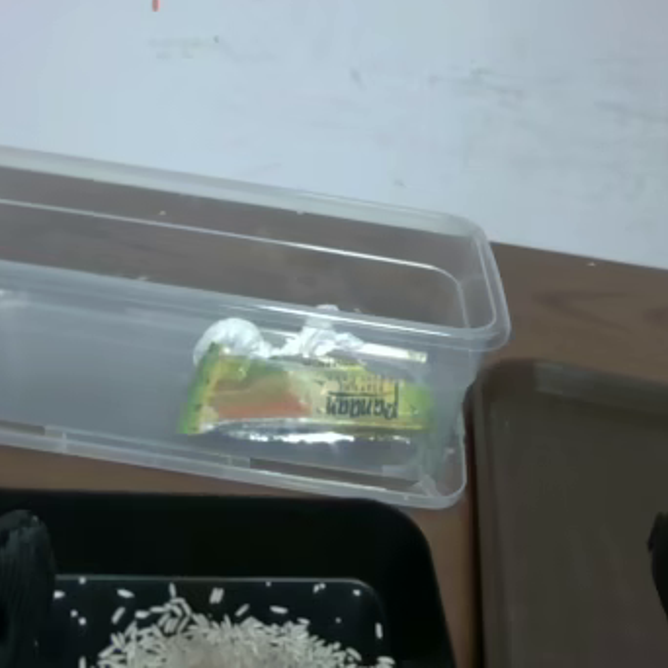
> For alignment with the black tray at (315, 557), would you move the gripper left or right?
left
> How much distance separates the camera from the black tray at (315, 557)?
27.2 cm
> How much more must the gripper move forward for its fingers to be level with the brown serving tray at (602, 446)?
23.6 cm
> In the gripper's frame of reference, is the black tray at (315, 557) up or down from the jaws' axis, and how much?
14.0 cm down
> Tell me the sideways distance I'd have to cover to line up with the brown serving tray at (602, 446).
15.2 cm to the right
